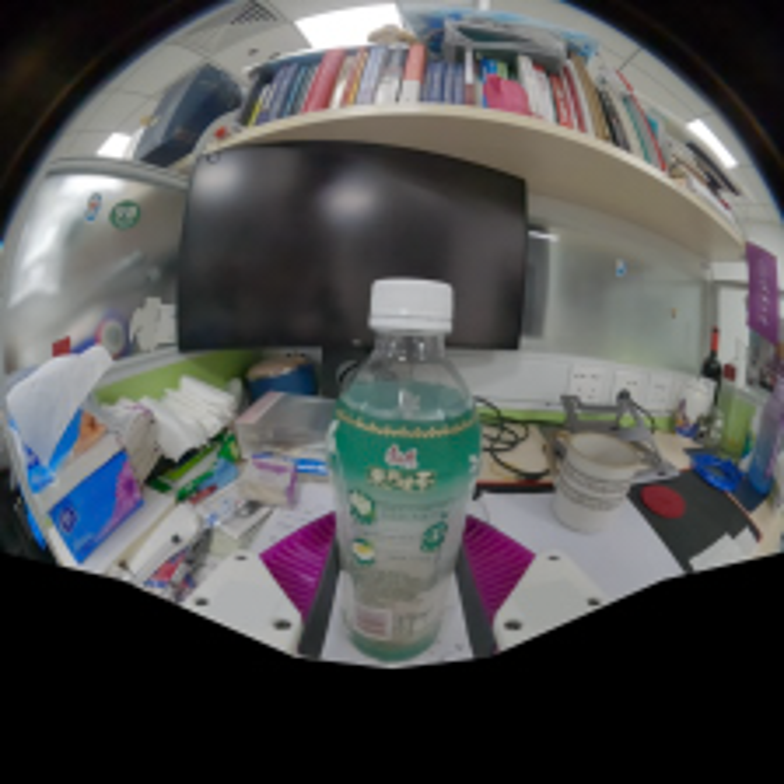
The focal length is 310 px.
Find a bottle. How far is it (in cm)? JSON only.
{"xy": [404, 435], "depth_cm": 9.3}
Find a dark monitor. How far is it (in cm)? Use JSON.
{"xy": [285, 243], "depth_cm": 37.3}
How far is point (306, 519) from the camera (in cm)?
27.9
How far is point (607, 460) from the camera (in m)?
0.278
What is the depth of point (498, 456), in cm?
44.1
